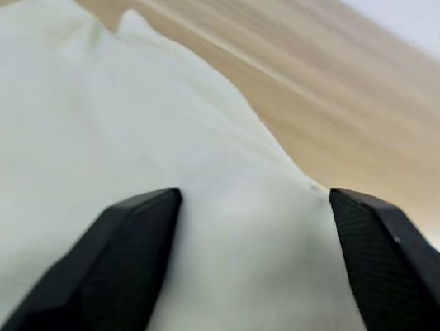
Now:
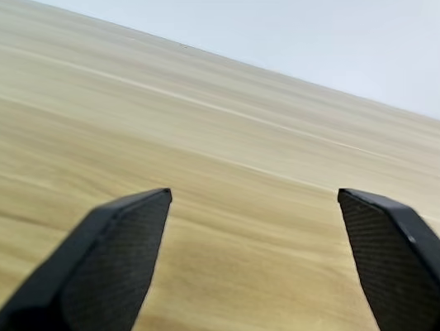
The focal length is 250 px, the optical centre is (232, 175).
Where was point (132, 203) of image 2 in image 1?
on the gripper
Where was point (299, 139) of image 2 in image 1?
[336, 128]
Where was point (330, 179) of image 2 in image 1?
hidden
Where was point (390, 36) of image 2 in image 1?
out of view
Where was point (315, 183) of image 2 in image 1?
hidden
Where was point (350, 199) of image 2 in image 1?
on the gripper
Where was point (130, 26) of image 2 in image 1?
out of view
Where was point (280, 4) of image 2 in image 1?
out of view
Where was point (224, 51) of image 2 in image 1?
out of view
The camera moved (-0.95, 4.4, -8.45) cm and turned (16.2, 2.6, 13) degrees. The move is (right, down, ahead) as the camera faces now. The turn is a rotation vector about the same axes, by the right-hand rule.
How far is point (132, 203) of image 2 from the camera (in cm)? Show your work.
In image 1: it moves with the camera, so can't triangulate
Estimated depth ≈ 7.3 cm
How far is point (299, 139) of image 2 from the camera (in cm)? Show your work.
In image 1: (336, 128)
Lens distortion: small
Corrected for the turn = (336, 128) rotated by (-16.2, -2.6, -13) degrees = (316, 179)
Parallax in y = 179 − 139 = 40 px
Pixels from centre = 179 − 175 = 4 px
Depth = (focal length × move down − pixels from centre × move ahead) / parallax = (250 × 4.4 − 4 × (-8.45)) / 40 = (1100 − (-33.8)) / 40 = 1133.8 / 40 = 28.3 cm
